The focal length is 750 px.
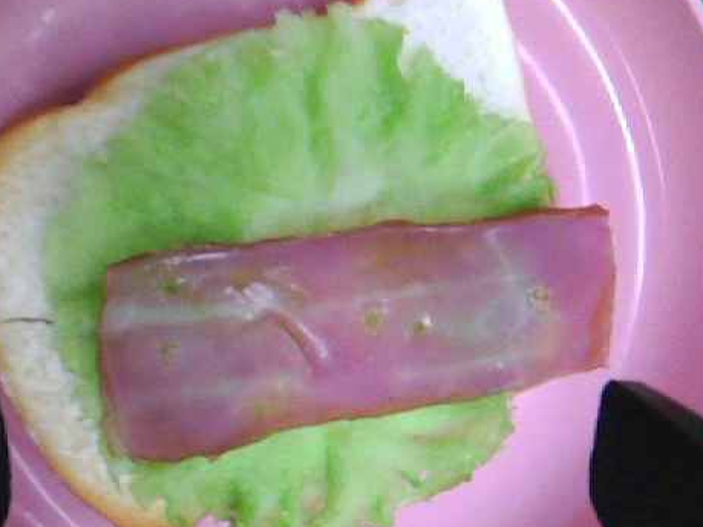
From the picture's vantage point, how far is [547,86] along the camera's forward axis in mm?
202

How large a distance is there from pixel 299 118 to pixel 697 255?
120mm

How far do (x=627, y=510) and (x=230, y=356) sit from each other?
0.076 m

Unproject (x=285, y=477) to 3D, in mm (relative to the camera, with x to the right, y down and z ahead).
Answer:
(-15, 49, 175)

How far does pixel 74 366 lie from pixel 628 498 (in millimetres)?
105

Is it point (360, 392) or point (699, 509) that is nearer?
point (699, 509)

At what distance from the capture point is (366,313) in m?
0.161

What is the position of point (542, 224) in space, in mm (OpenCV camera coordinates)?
(44, -9, 177)

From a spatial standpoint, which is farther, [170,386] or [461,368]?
[461,368]

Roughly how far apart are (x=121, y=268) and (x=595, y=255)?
0.109 m

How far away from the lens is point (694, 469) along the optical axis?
9.9 cm

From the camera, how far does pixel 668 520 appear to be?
10.5 cm

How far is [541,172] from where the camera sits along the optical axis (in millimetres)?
186

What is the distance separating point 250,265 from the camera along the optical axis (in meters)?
0.153

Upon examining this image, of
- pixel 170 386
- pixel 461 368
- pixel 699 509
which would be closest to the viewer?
pixel 699 509

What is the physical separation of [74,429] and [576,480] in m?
0.142

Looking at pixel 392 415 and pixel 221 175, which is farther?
pixel 392 415

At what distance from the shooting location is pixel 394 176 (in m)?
0.171

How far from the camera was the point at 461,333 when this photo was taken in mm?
171

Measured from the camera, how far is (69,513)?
172mm

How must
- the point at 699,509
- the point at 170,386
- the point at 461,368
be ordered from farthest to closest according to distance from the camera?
the point at 461,368 > the point at 170,386 > the point at 699,509

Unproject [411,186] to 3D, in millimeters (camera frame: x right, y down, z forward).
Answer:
(14, -18, 173)

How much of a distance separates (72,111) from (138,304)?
0.041 m
